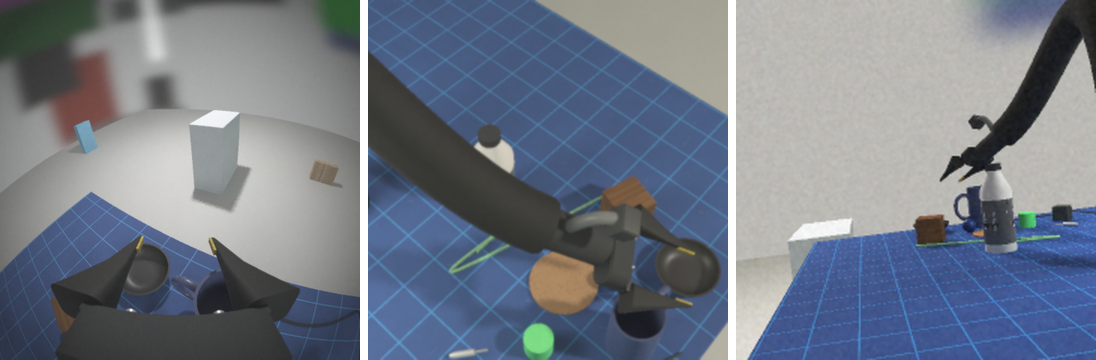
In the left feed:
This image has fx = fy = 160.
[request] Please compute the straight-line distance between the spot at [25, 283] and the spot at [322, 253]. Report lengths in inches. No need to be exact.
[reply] Straight line: 62 in.
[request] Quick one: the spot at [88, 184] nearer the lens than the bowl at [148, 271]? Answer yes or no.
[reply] No.
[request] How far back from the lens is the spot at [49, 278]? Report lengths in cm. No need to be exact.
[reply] That's 20 cm.
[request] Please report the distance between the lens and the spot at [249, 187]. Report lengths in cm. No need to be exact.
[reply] Around 154 cm.
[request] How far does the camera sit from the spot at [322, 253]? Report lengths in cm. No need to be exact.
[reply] About 81 cm from the camera.
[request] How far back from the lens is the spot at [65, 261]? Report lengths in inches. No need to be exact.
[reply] 9 in, roughly.
